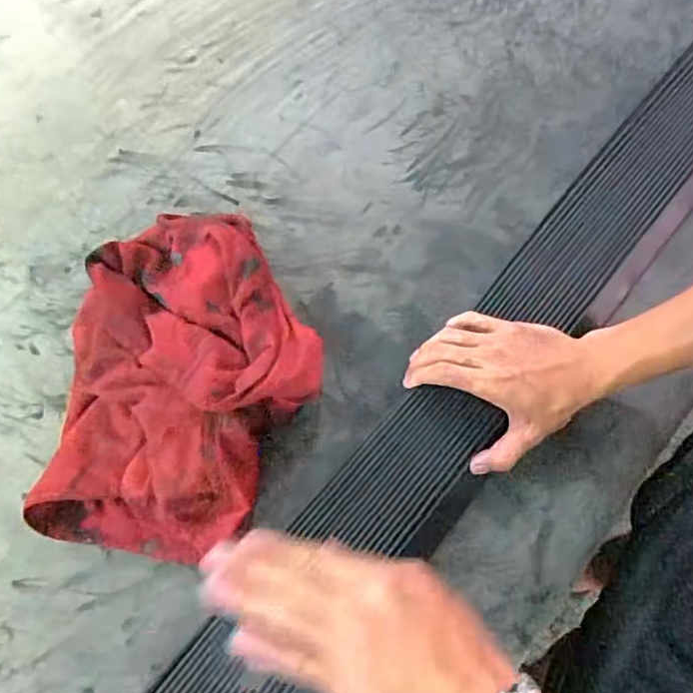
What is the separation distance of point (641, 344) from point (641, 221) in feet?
0.66

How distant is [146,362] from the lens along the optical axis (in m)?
0.51

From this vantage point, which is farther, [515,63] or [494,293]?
[515,63]

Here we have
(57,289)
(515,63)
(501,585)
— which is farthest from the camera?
(515,63)

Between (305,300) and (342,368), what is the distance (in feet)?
0.27

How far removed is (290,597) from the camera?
0.35m

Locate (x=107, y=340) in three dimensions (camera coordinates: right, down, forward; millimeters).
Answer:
(-210, -7, 511)

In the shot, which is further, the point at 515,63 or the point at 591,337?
the point at 515,63

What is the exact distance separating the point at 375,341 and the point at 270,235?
16.3cm

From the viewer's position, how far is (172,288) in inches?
20.27

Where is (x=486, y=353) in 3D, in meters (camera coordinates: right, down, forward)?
(0.121, 0.006, 0.476)

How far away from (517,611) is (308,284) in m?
0.35

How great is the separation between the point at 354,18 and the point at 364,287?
1.277ft

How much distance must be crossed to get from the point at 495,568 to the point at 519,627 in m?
0.05

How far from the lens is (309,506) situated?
50.0 cm

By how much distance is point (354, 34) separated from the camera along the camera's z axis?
701 mm

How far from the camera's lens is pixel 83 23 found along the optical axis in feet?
2.34

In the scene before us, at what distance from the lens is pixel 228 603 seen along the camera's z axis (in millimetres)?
345

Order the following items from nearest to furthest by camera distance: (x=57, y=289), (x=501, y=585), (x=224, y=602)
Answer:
1. (x=224, y=602)
2. (x=501, y=585)
3. (x=57, y=289)

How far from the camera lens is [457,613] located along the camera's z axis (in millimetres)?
350

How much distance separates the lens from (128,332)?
1.698 ft

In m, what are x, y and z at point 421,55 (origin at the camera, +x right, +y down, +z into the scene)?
(0.096, -0.367, 0.682)

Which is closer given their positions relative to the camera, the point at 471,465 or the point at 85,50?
the point at 471,465
